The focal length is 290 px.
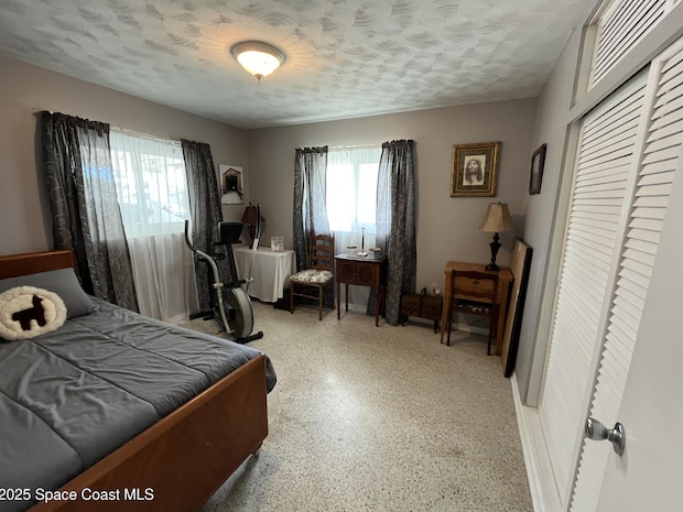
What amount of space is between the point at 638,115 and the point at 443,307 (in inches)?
88.3

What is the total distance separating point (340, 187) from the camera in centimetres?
360

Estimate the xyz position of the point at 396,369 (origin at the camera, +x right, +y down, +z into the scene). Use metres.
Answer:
(0.47, 0.99, 2.52)

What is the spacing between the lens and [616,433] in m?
0.65

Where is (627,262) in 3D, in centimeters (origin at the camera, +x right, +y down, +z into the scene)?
(89, 2, 91)

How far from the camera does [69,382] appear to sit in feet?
4.25

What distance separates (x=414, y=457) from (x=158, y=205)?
320cm

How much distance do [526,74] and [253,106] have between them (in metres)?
2.50

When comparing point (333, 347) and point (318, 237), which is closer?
point (333, 347)

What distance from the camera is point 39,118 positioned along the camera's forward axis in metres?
2.18

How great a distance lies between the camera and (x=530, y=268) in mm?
2168

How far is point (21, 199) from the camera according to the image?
213 cm

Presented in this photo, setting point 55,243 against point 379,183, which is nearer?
point 55,243

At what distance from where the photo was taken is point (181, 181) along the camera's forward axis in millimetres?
3210

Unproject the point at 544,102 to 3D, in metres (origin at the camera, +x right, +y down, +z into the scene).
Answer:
(1.63, -1.23, 2.33)

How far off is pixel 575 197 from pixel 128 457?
7.66 feet

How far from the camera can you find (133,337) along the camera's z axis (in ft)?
5.57

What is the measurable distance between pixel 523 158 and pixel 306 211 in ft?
8.04

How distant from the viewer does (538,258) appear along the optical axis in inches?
77.8

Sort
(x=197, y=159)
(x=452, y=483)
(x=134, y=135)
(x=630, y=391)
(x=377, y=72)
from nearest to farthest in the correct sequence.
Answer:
(x=630, y=391) < (x=452, y=483) < (x=377, y=72) < (x=134, y=135) < (x=197, y=159)

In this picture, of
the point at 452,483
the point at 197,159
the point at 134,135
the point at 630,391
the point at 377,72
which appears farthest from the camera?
the point at 197,159

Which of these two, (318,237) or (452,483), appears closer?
(452,483)

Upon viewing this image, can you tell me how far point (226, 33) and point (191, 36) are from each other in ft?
0.76
